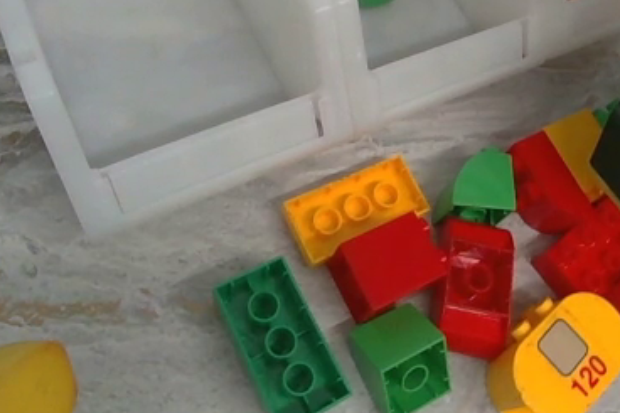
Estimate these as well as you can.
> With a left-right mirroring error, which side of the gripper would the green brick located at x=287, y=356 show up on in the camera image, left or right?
right
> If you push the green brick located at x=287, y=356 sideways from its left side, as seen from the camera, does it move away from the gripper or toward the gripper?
toward the gripper
